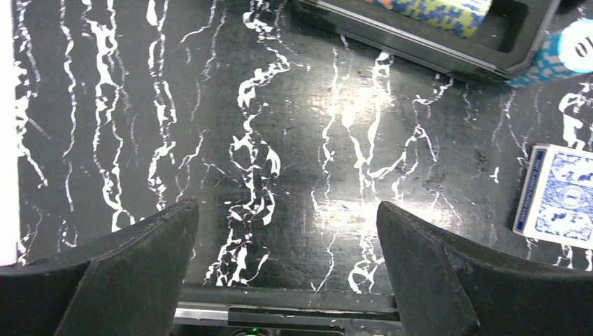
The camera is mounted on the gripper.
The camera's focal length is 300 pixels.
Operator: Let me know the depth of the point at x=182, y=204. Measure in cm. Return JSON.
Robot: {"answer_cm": 13.3}
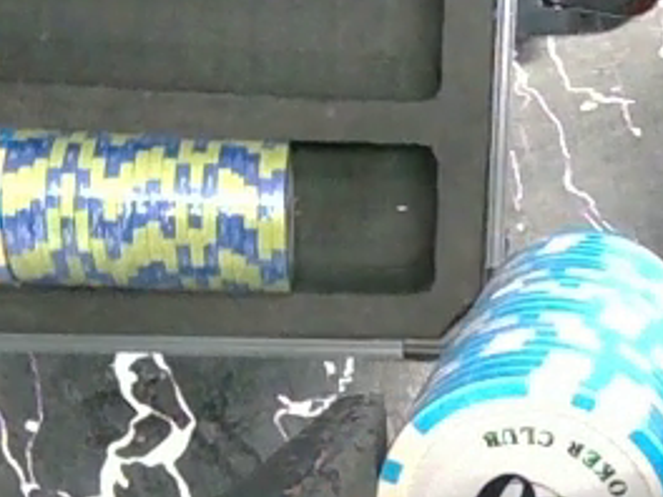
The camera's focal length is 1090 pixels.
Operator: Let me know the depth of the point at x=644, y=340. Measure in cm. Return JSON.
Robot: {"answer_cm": 14.5}
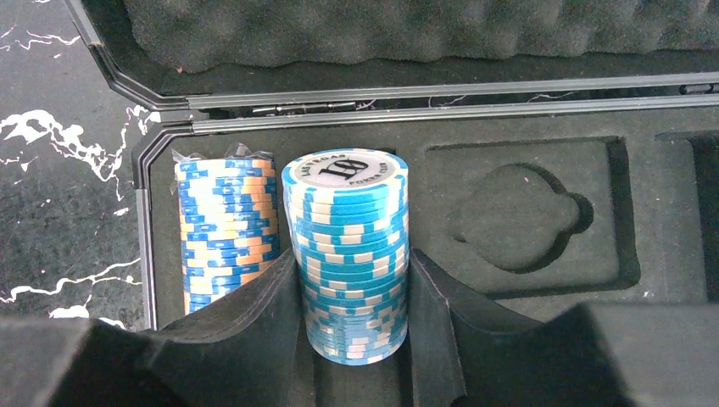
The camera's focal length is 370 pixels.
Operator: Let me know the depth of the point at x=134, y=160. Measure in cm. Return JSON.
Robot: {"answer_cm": 15.0}
